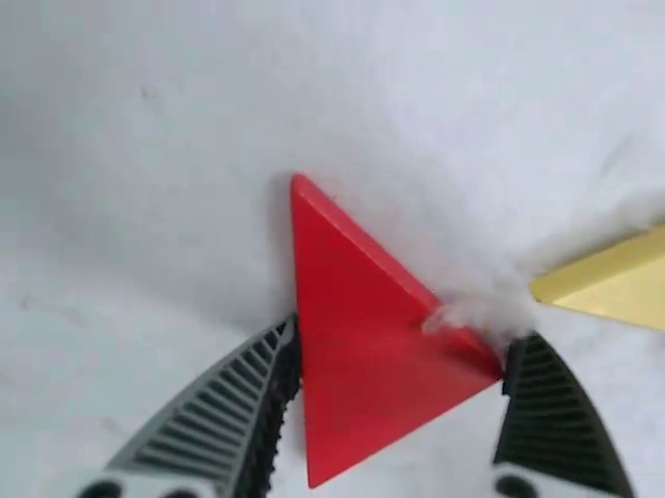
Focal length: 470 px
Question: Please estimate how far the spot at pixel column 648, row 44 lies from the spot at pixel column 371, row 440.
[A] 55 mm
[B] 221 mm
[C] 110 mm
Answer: [C]

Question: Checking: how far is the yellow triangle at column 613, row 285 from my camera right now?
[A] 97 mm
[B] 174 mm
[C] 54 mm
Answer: [A]

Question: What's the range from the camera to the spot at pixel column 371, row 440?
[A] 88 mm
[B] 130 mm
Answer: [B]

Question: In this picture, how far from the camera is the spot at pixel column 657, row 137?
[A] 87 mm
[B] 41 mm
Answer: [A]

